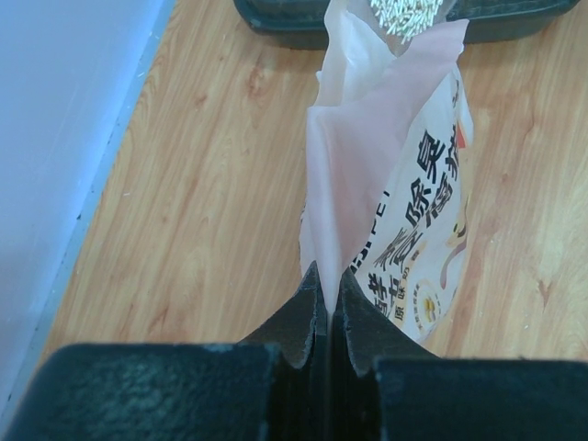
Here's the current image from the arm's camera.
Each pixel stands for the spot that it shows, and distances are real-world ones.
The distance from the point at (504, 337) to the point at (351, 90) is 30.0 cm.
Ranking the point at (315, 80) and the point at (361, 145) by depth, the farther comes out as the point at (315, 80).
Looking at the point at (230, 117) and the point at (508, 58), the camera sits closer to the point at (508, 58).
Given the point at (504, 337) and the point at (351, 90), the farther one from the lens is the point at (504, 337).
